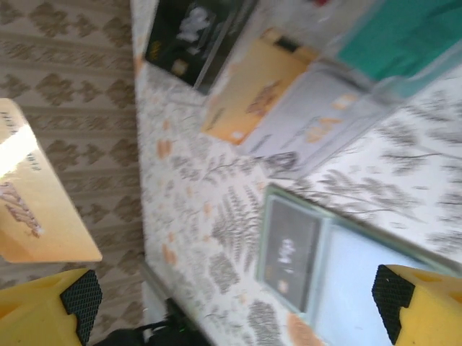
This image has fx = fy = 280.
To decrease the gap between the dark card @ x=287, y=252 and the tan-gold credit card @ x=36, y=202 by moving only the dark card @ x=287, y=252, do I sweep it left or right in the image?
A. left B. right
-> A
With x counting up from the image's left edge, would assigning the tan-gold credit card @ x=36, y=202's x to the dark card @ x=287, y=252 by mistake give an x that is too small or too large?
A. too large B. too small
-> B
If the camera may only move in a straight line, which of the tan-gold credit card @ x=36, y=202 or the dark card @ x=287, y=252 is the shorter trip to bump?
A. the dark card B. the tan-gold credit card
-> B
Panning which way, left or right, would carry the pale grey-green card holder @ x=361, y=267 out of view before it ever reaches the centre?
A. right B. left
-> B
